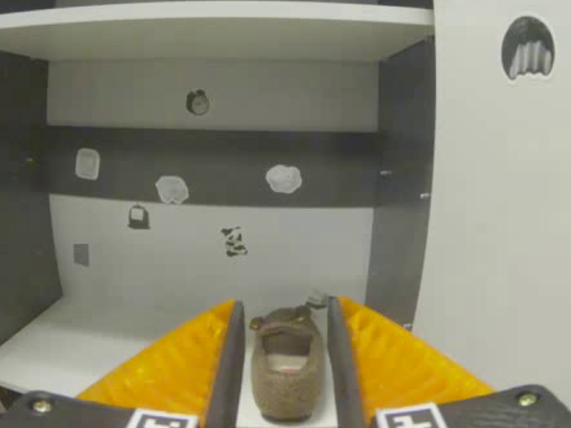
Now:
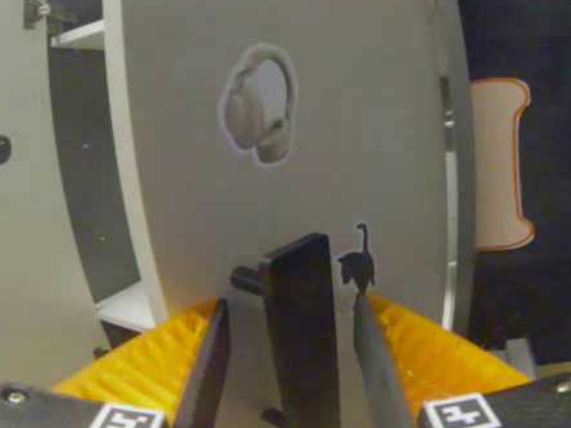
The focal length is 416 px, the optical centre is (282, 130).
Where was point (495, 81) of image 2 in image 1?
hidden
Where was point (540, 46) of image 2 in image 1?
hidden
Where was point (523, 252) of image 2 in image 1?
hidden
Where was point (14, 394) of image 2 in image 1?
on the gripper
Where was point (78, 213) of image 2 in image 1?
out of view
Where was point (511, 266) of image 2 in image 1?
hidden
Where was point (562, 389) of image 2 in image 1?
on the gripper
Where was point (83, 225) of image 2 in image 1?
out of view
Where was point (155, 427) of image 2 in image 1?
on the gripper
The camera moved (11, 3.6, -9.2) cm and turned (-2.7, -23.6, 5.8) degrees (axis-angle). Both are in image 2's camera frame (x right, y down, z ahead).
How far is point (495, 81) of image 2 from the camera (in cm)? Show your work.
Match in image 1: hidden, so can't triangulate
Depth ≈ 53.8 cm
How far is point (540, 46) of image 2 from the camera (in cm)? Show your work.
Match in image 1: hidden, so can't triangulate
Depth ≈ 50.1 cm
